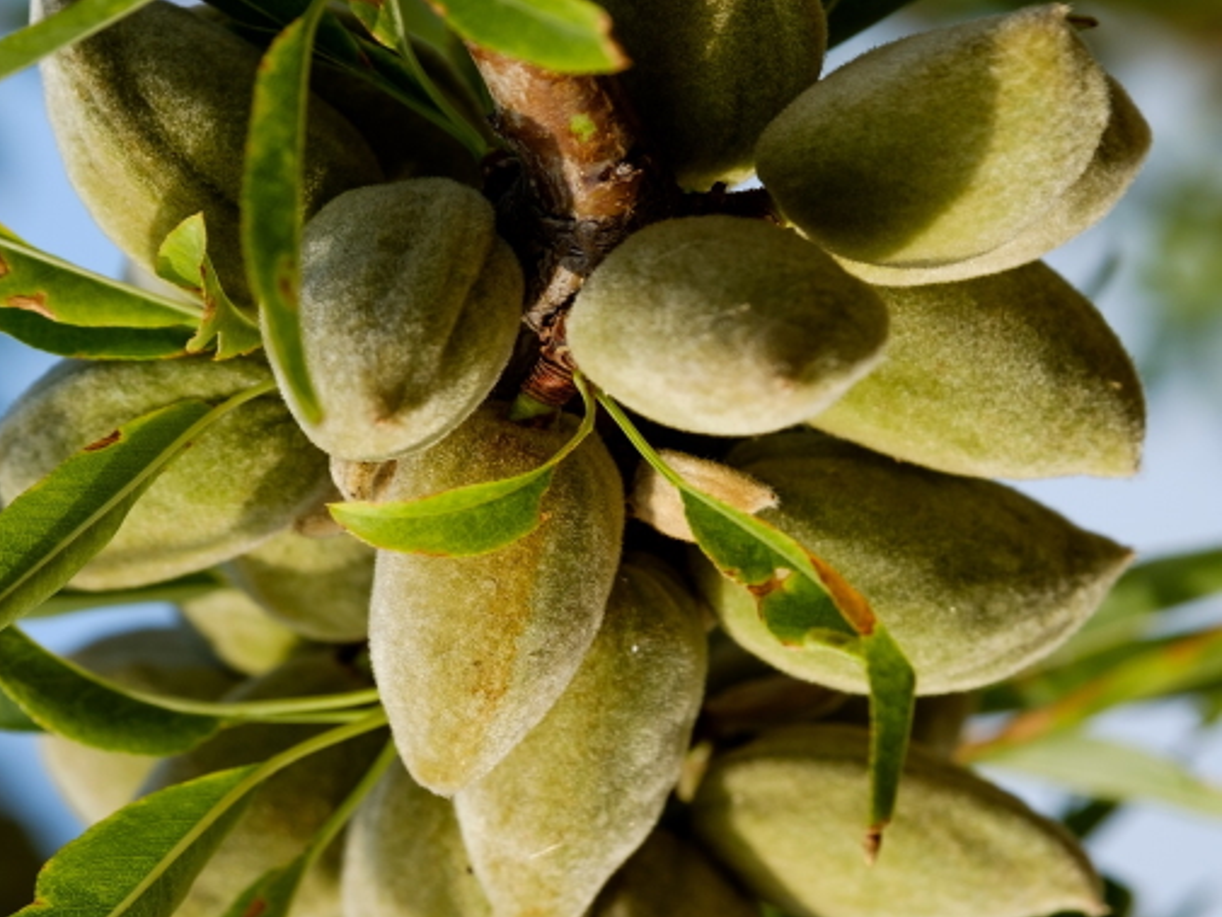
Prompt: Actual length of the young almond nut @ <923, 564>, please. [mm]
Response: 34 mm.

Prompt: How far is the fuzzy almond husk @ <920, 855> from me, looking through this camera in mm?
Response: 246 mm.

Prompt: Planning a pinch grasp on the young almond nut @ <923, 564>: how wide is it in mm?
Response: 19 mm.

